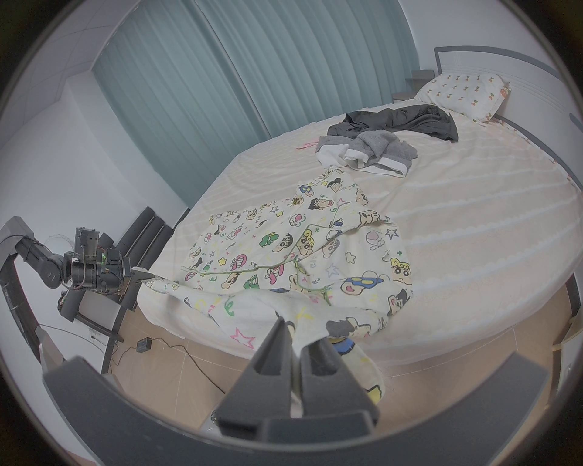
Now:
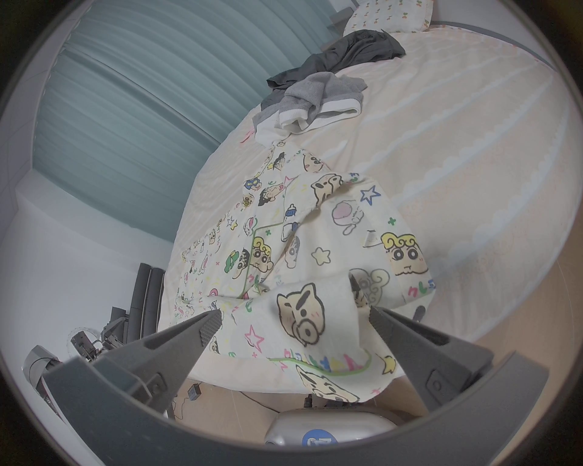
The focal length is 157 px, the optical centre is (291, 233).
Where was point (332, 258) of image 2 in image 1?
[355, 261]
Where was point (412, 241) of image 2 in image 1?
[407, 267]
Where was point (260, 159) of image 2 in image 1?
[314, 172]
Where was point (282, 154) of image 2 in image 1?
[339, 179]
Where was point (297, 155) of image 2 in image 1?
[352, 187]
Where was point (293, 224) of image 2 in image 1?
[339, 231]
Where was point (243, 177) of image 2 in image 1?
[296, 180]
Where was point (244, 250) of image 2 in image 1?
[289, 235]
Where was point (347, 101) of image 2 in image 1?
[399, 164]
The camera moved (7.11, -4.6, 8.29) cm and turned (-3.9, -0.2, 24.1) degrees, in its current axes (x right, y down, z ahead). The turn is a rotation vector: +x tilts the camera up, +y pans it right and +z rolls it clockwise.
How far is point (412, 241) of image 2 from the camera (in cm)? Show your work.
In image 1: (407, 267)
Lens distortion: too large to triangulate
Depth: about 11.7 cm
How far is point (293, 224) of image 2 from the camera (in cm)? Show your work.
In image 1: (339, 231)
Lens distortion: small
Without the rotation = (339, 231) rotated by (3.9, 0.2, -24.1) degrees = (333, 201)
Disparity in x = 333 - 293 = 40 px
Pixels from centre = 333 - 291 = 42 px
Depth = (focal length * move right - pixels from centre * move ahead) / disparity = (157 * 7.11 - 42 * 8.29) / 40 = (1116.27 - 348.18) / 40 = 768.09 / 40 = 19.2 cm
